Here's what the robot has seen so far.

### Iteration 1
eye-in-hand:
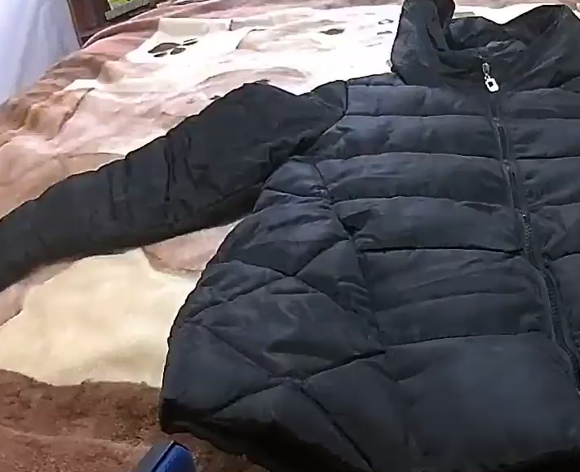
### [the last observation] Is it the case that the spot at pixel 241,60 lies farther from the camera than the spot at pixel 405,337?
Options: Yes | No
Yes

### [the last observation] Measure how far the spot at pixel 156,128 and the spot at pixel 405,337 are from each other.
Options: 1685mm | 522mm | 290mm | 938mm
522mm


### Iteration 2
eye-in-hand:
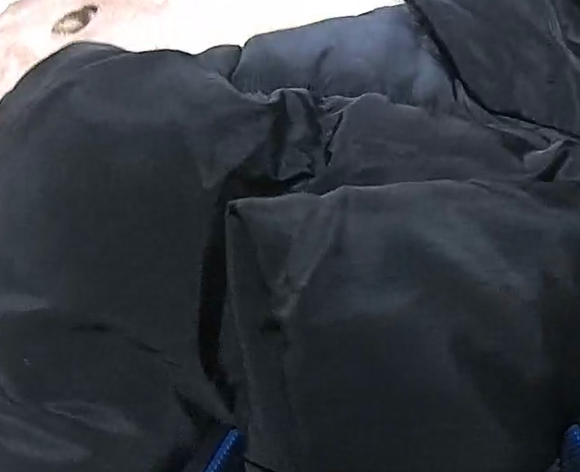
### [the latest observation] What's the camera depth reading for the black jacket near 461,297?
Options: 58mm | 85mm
85mm

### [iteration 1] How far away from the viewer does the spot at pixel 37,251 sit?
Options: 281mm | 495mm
495mm

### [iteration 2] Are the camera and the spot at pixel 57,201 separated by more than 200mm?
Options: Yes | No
No

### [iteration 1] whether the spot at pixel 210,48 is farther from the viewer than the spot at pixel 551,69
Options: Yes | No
Yes

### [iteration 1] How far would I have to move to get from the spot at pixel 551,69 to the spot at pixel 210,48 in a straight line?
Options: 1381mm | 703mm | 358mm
703mm

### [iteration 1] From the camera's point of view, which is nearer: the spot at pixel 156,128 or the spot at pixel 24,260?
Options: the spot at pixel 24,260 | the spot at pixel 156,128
the spot at pixel 24,260

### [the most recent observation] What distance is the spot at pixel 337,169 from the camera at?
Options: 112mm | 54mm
112mm

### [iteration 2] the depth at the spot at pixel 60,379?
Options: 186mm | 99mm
99mm

